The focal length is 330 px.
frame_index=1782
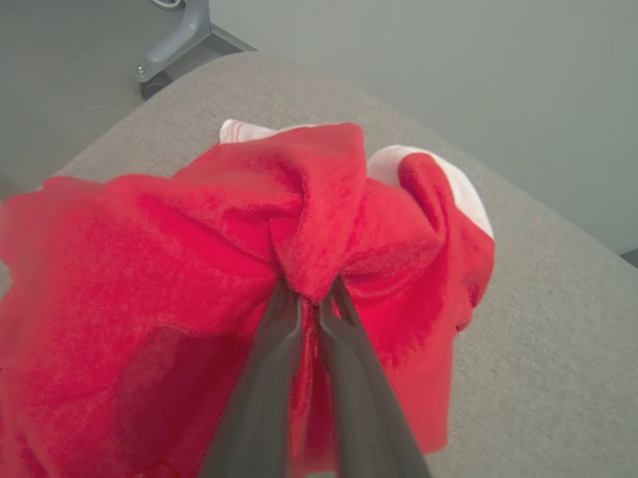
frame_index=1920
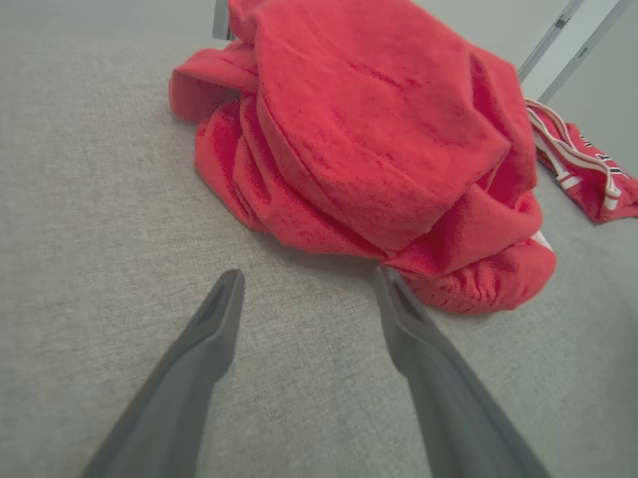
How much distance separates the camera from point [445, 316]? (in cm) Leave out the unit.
16.8
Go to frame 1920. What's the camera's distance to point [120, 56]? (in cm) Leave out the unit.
22.0
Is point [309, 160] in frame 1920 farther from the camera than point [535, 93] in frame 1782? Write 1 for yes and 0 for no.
0
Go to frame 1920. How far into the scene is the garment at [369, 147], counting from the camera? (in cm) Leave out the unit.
11.7
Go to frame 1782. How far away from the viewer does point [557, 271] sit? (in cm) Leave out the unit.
23.8
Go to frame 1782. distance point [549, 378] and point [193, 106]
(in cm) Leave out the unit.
29.1
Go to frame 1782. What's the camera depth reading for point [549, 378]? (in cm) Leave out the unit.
19.3
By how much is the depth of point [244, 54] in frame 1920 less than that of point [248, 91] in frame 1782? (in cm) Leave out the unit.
9.4
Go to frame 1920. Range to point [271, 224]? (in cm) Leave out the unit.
13.7
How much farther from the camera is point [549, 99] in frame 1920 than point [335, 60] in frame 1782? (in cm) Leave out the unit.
44.3
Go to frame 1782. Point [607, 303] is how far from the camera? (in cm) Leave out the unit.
23.8
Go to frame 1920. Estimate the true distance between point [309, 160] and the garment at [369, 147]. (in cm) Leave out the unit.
2.2
